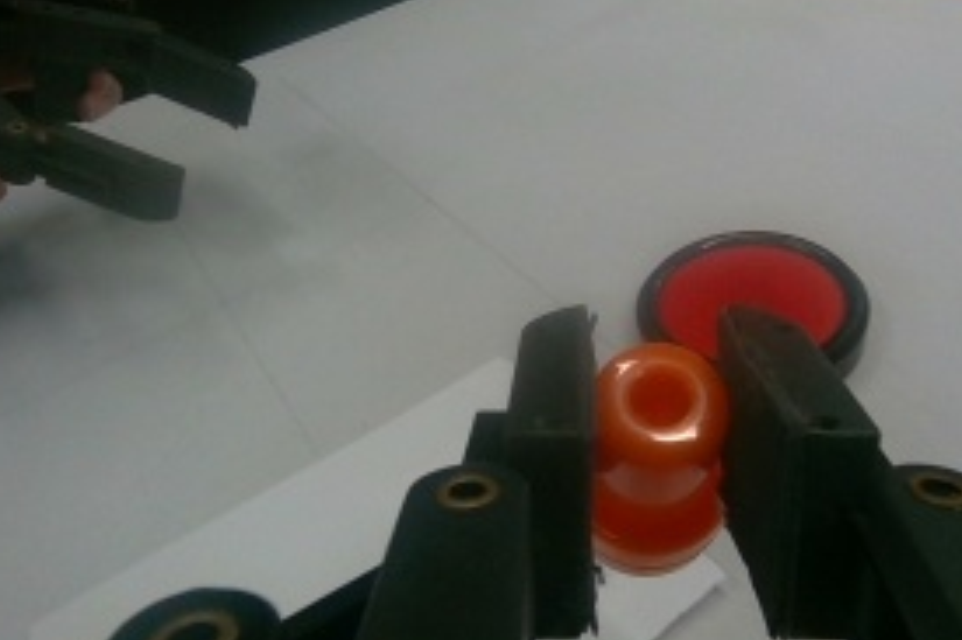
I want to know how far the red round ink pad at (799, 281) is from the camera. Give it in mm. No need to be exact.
231 mm from the camera.
